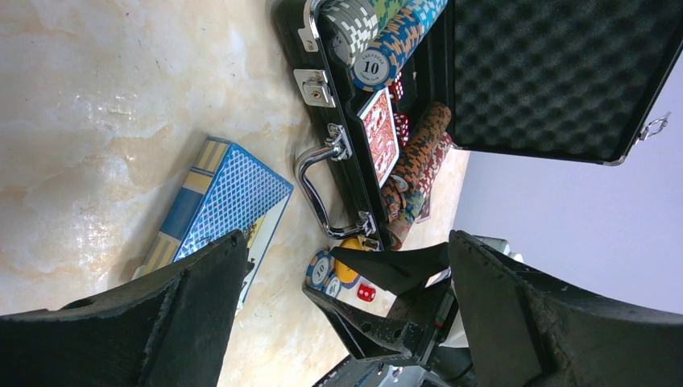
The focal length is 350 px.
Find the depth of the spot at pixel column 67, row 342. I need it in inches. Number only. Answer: 2.1
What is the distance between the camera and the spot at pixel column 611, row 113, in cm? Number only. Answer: 38.7
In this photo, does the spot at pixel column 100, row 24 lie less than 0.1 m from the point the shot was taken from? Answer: no
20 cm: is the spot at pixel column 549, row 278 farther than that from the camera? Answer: no
